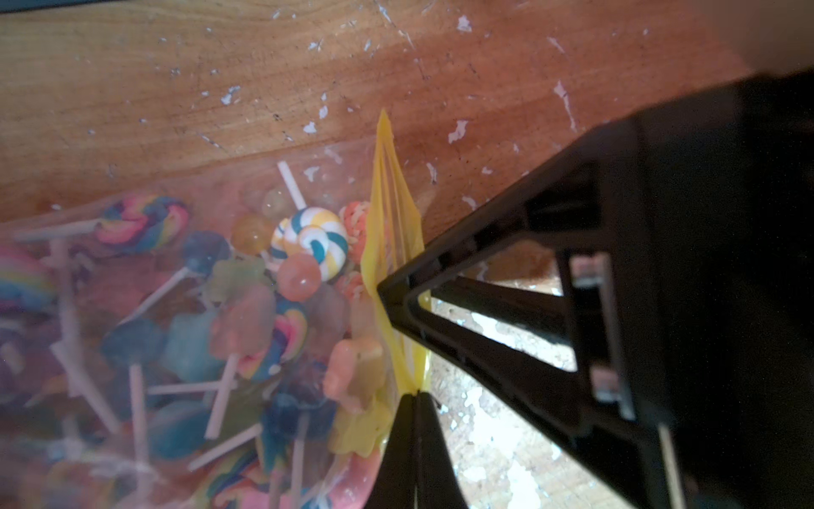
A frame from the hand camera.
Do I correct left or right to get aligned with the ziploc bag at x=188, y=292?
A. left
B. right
A. left
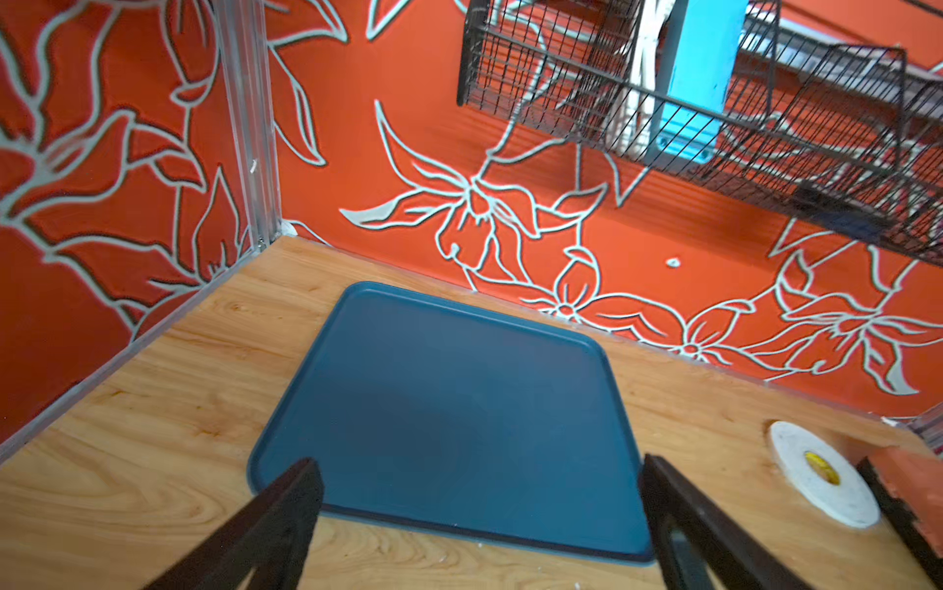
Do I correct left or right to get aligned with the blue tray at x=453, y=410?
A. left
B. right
A. left
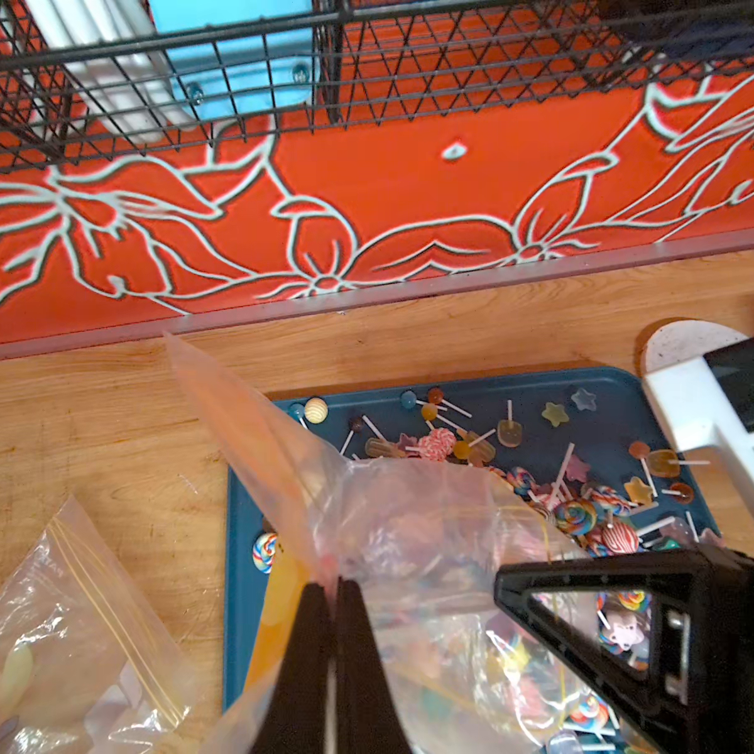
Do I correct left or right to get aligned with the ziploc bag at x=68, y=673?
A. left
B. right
A. left
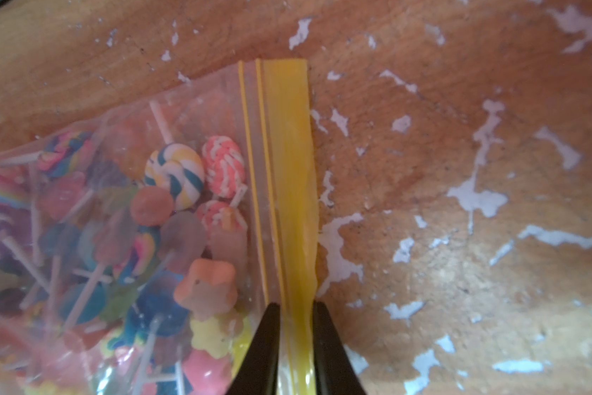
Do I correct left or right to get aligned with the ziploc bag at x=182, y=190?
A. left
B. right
A. left
